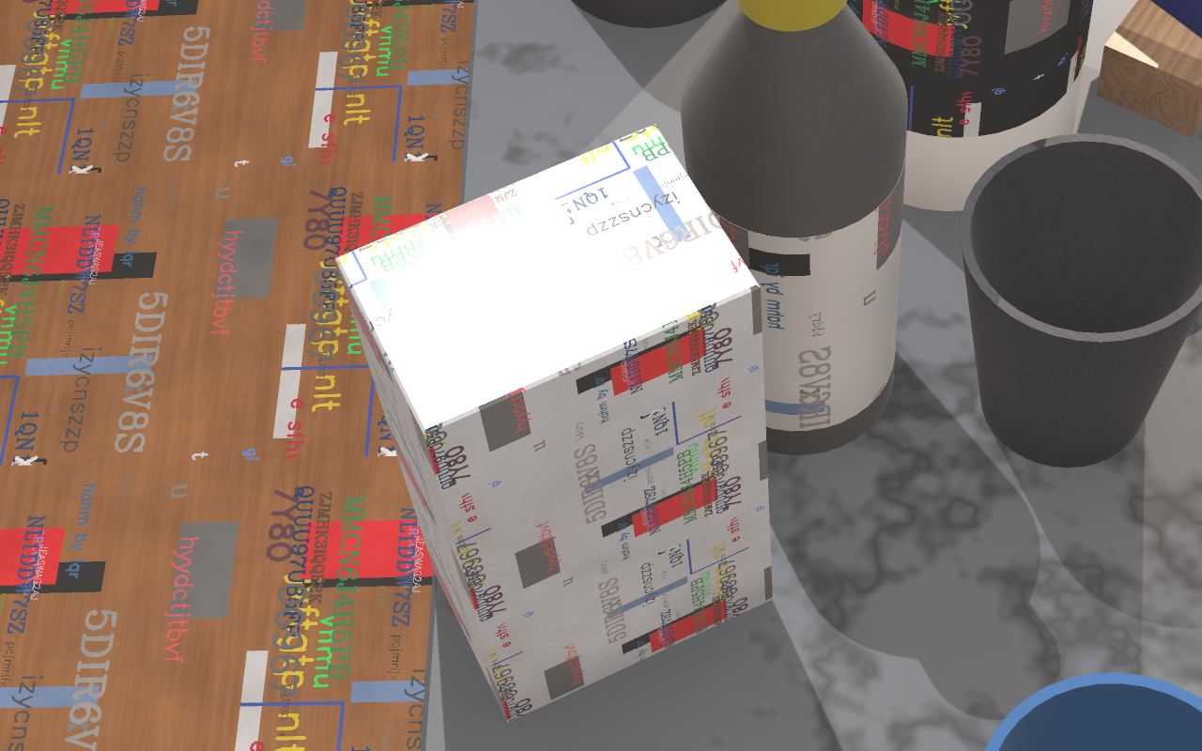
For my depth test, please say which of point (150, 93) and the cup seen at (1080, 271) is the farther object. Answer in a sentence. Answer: The more distant is point (150, 93).
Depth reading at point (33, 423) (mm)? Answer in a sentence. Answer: It's roughly 1513 millimeters from the lens.
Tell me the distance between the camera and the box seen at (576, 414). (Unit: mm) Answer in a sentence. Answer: Its depth is about 539 millimeters.
